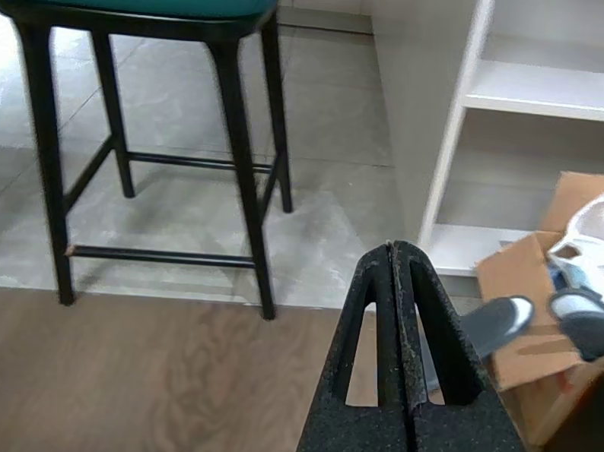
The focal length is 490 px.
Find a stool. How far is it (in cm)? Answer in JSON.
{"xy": [215, 29], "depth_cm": 64.4}
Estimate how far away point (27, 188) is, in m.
1.220
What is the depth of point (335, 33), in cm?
238.2
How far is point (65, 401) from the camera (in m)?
0.819
